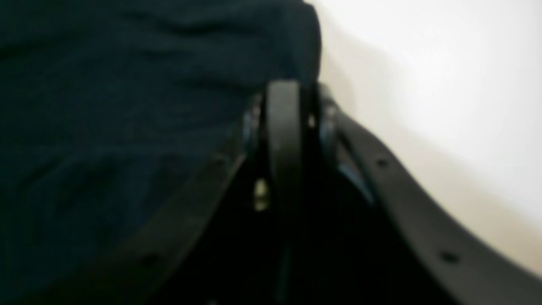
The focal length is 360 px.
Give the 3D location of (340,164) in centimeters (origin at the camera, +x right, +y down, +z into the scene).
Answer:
(1.7, 0.3, 8.7)

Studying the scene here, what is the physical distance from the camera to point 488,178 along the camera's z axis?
0.12 m

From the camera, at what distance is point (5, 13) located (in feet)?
0.55

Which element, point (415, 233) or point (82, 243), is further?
point (82, 243)

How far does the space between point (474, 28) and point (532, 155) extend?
52 mm

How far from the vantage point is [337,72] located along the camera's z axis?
136mm

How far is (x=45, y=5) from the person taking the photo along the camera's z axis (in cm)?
16.5

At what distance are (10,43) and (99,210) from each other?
0.09 m

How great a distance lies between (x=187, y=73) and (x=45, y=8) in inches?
3.12

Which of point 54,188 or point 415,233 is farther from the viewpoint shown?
point 54,188

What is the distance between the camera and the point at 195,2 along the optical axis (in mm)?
148

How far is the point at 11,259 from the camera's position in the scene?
0.14 metres

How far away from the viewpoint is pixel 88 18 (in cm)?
16.0

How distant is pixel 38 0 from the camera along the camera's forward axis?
0.547ft

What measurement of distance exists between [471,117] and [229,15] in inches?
3.93

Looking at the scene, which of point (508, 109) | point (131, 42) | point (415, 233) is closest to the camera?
point (415, 233)

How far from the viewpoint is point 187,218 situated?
0.229 feet

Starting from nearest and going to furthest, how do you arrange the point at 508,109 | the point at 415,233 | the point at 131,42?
the point at 415,233 < the point at 508,109 < the point at 131,42

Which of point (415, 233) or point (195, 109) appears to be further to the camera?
point (195, 109)

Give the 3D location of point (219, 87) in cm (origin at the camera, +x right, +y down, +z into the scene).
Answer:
(-1.9, -2.5, 13.7)

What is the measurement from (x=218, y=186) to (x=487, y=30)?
0.388ft

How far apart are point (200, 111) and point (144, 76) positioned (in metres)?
0.03

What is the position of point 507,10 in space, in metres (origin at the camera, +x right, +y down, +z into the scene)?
(0.091, -0.055, 0.126)
